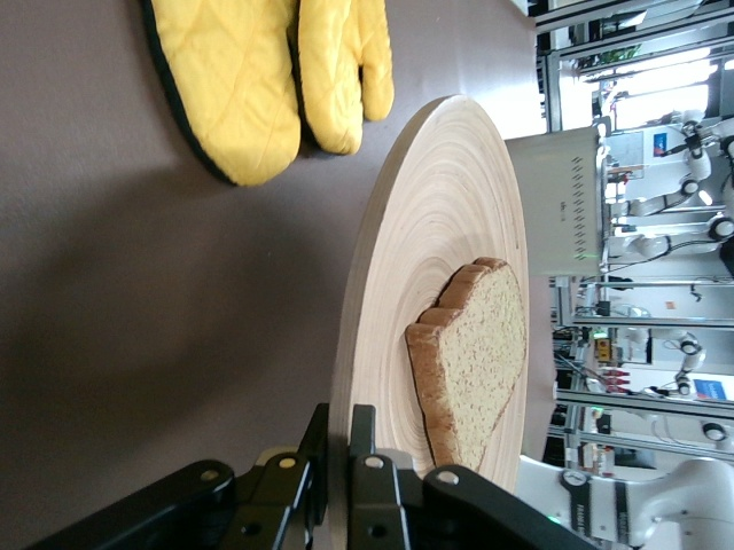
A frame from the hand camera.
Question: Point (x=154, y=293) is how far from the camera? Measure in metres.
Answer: Approximately 0.217 meters.

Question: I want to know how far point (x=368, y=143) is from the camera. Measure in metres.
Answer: Approximately 0.410 meters.

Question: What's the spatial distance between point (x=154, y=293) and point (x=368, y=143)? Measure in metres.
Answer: Approximately 0.256 meters.

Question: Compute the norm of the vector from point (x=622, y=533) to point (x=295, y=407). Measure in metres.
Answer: Approximately 0.815 meters.

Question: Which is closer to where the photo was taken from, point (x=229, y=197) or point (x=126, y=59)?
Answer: Point (x=126, y=59).

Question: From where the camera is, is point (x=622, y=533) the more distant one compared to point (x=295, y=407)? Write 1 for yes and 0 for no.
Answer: 1

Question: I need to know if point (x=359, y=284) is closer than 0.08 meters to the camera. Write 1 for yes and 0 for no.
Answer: 0

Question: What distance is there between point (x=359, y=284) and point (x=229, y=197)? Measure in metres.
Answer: Approximately 0.148 meters.

